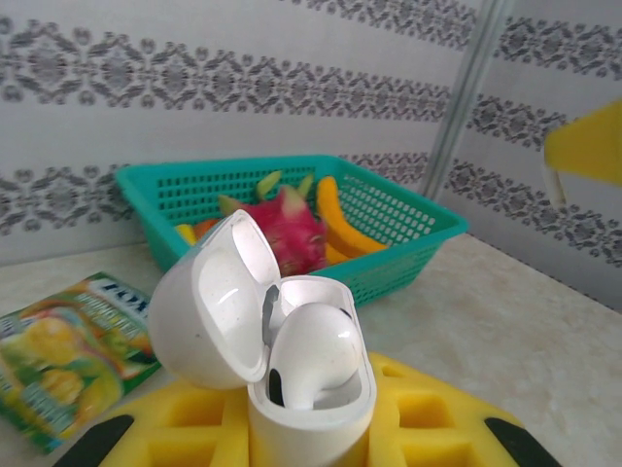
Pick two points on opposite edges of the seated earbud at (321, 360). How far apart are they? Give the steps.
True span ≈ 1.4 cm
Edges: (273, 346), (356, 371)
Span in the image = √((356 − 273)² + (371 − 346)²) = 87 px
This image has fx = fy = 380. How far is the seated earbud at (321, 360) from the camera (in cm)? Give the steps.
Distance from the camera = focal length × true span ÷ span in the image = 380 × 1.4 ÷ 87 = 6.1 cm
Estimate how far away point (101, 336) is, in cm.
31.1
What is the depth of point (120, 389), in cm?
28.4
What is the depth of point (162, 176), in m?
0.441
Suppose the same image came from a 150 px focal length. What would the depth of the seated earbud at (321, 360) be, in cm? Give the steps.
Distance from the camera = focal length × true span ÷ span in the image = 150 × 1.4 ÷ 87 = 2.4 cm
